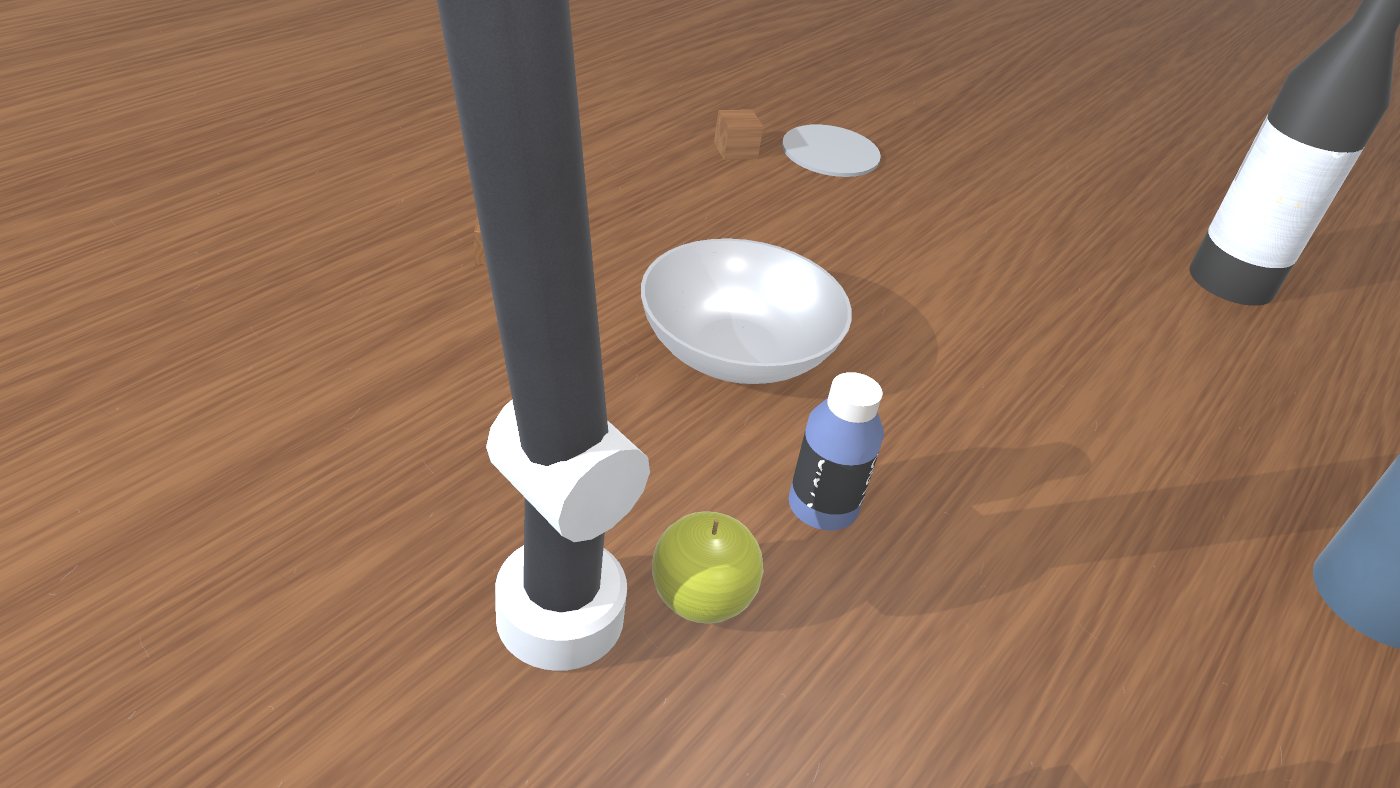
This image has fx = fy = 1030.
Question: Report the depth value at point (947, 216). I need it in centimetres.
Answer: 96.5

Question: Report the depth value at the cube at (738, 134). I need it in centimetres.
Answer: 98.1

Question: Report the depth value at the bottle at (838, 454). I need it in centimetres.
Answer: 60.8

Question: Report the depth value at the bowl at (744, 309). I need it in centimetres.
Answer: 80.7

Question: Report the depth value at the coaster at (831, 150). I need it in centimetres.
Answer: 102.8

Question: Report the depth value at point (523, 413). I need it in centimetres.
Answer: 44.5

